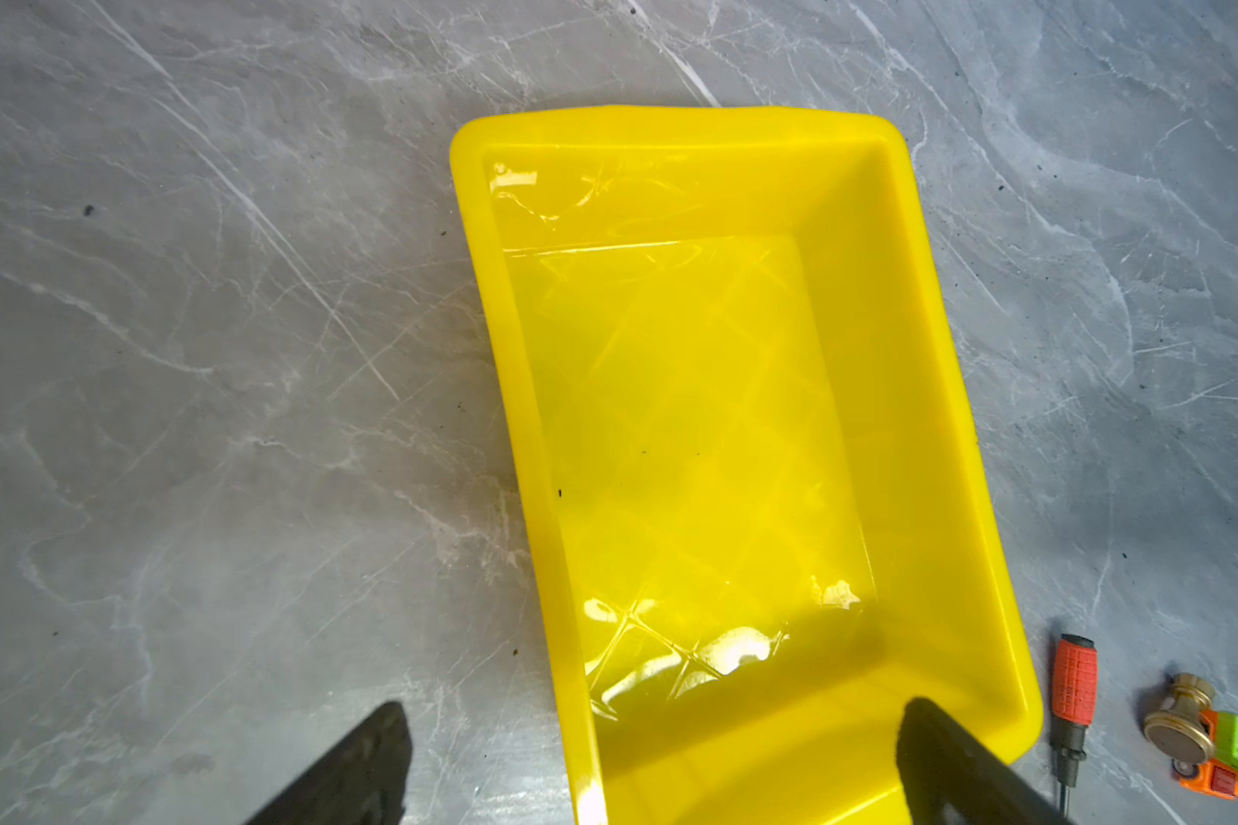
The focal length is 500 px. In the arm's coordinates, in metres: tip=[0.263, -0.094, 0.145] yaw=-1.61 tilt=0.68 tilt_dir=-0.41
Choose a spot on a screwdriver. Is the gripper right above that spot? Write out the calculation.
Screwdriver: at (1074, 676)
Where the gripper would land: (573, 619)
Offset right in the picture ~ 0.278 m
Offset up in the picture ~ -0.041 m
Picture right, in the arm's axes = (cos(yaw), sin(yaw)) = (cos(-1.61), sin(-1.61)) = (-0.039, -0.999)
Picture up, in the arm's axes = (-sin(yaw), cos(yaw)) = (0.999, -0.039)
Move = offset right * picture right + offset up * picture up = 0.278 * (-0.039, -0.999) + (-0.041) * (0.999, -0.039) = (-0.052, -0.276) m
New position = tip + move = (0.263, -0.094) + (-0.052, -0.276) = (0.211, -0.370) m
Distance to move = sqrt((-0.052)**2 + (-0.276)**2) = 0.281 m
Lined up (within 0.02 m)? 0.281 >= 0.02, so no
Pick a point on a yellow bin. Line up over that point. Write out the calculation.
Yellow bin: at (774, 583)
Where the gripper would land: (573, 619)
Offset right in the picture ~ 0.099 m
Offset up in the picture ~ 0.012 m
Picture right, in the arm's axes = (cos(yaw), sin(yaw)) = (cos(-1.61), sin(-1.61)) = (-0.039, -0.999)
Picture up, in the arm's axes = (-sin(yaw), cos(yaw)) = (0.999, -0.039)
Move = offset right * picture right + offset up * picture up = 0.099 * (-0.039, -0.999) + 0.012 * (0.999, -0.039) = (0.008, -0.099) m
New position = tip + move = (0.263, -0.094) + (0.008, -0.099) = (0.271, -0.193) m
Distance to move = sqrt(0.008**2 + (-0.099)**2) = 0.099 m
Already lined up (within 0.02 m)? 0.099 >= 0.02, so no
